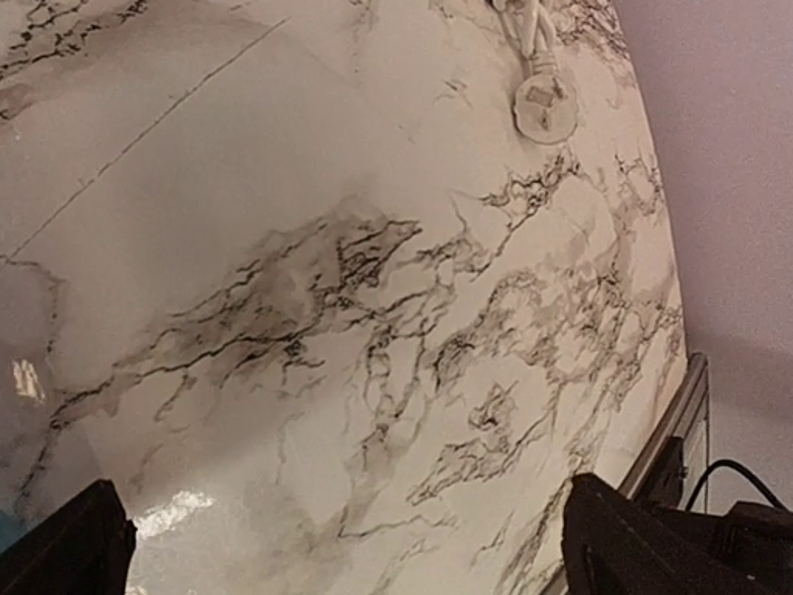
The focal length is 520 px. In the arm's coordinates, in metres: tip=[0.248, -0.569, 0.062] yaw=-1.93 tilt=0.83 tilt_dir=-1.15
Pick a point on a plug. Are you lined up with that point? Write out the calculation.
Plug: pixel (545, 109)
Where the gripper would land if lowered straight down: (227, 453)
Error right in the picture ≈ 0.143 m
Error up in the picture ≈ 0.125 m
Picture right, in the arm's axes = (cos(yaw), sin(yaw)) = (cos(-1.93), sin(-1.93)) = (-0.352, -0.936)
Picture up, in the arm's axes = (-sin(yaw), cos(yaw)) = (0.936, -0.352)
Move = error right × picture right + error up × picture up = 0.143 × (-0.352, -0.936) + 0.125 × (0.936, -0.352) = (0.067, -0.178) m
Goal = tip + move = (0.248, -0.569) + (0.067, -0.178) = (0.315, -0.747) m
Distance to move = √(0.067² + (-0.178)²) = 0.190 m
Lined up (within 0.02 m)? 0.190 ≥ 0.02, so no
